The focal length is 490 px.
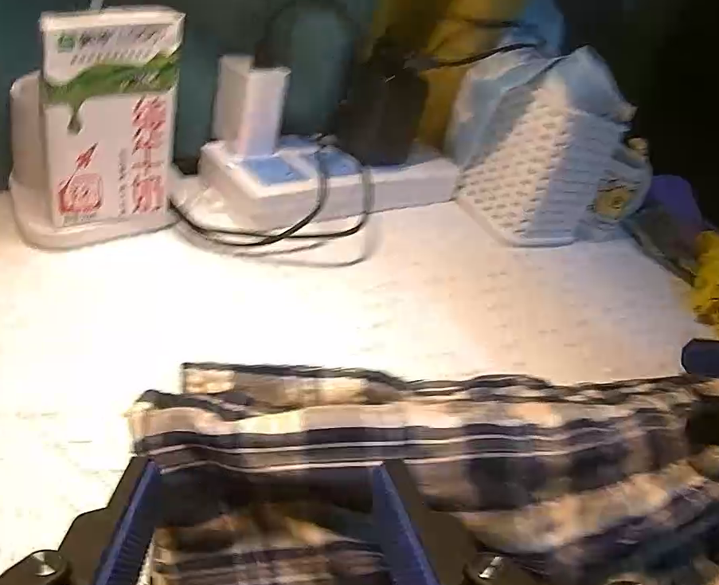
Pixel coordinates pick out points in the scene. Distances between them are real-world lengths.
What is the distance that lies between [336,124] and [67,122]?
0.598 ft

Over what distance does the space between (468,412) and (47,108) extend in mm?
210

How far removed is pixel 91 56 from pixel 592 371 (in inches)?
12.26

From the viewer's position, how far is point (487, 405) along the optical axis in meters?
0.157

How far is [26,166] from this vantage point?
21.6 cm

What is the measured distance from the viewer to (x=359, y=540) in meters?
0.131

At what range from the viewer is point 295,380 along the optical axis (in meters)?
0.174

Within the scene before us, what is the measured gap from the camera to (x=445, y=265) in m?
0.306

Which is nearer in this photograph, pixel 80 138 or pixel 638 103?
pixel 80 138

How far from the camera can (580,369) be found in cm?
27.1

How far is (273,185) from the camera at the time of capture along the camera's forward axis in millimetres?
272

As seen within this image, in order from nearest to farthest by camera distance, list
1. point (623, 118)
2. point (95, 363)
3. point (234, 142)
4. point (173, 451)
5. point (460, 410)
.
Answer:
point (173, 451) < point (460, 410) < point (95, 363) < point (234, 142) < point (623, 118)

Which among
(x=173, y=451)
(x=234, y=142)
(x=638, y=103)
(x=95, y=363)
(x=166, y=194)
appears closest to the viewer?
(x=173, y=451)

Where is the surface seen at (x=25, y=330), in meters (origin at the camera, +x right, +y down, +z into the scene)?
(-0.141, 0.013, 0.173)

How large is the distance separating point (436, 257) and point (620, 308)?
160 millimetres

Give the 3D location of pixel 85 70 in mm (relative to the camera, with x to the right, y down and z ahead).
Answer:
(-114, -102, 175)

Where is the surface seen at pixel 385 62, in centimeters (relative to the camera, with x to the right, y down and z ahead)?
(2.2, -14.8, 29.4)

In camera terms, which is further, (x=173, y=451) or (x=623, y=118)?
(x=623, y=118)

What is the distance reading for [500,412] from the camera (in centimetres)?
15.5

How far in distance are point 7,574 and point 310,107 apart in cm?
30.4

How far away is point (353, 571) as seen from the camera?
0.126 metres

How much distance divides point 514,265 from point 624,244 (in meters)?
0.188

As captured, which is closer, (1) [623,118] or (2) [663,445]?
(2) [663,445]
